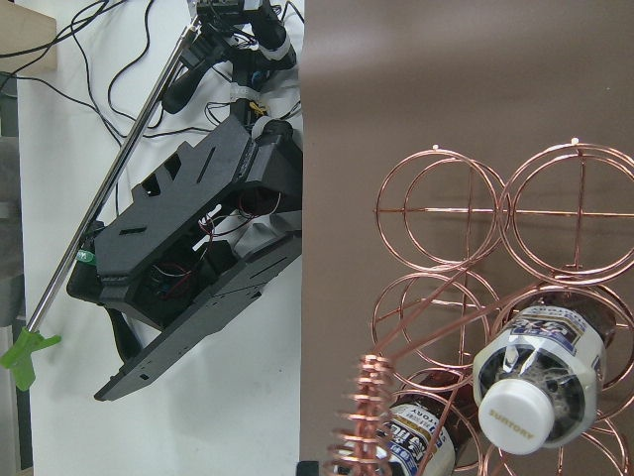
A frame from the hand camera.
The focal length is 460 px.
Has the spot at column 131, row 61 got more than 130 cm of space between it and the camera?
No
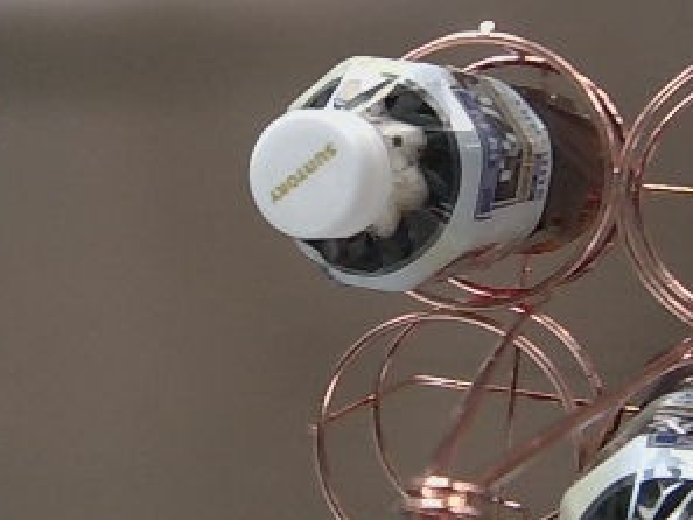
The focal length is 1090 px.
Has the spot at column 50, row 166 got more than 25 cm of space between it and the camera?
Yes
